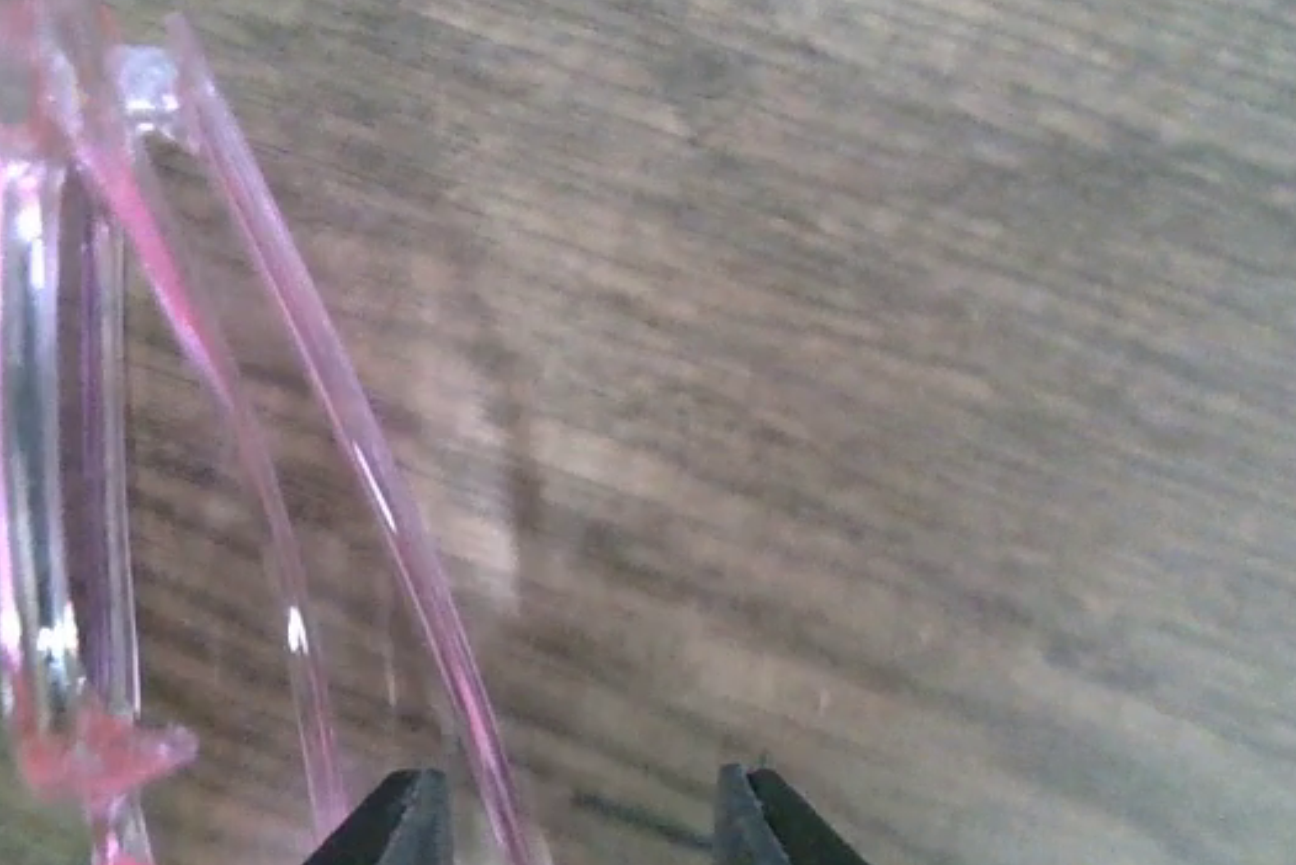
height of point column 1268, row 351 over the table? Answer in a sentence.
Measured up from the table, point column 1268, row 351 is at 0 mm.

